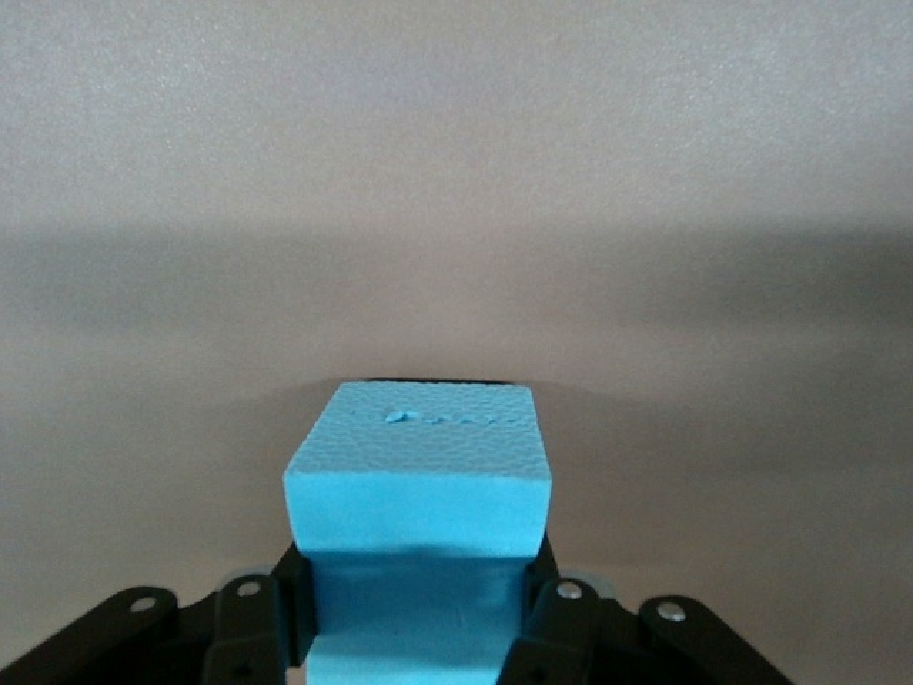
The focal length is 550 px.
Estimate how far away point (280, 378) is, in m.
0.183
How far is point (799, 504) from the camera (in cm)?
19.3
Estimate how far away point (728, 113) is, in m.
0.156
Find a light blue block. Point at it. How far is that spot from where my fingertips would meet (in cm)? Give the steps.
Where the fingertips would meet: pixel (426, 557), depth ~ 16.4 cm
Light blue block: pixel (420, 481), depth ~ 11.9 cm
Forward = object depth - fingertip depth = 11.9 - 16.4 = -4.5 cm
Right of the fingertips ~ 0.2 cm
Down from the fingertips ~ -3.4 cm
Straight-line distance = sqrt(forward**2 + right**2 + down**2) = sqrt((-4.5)**2 + 0.2**2 + (-3.4)**2) = 5.6 cm
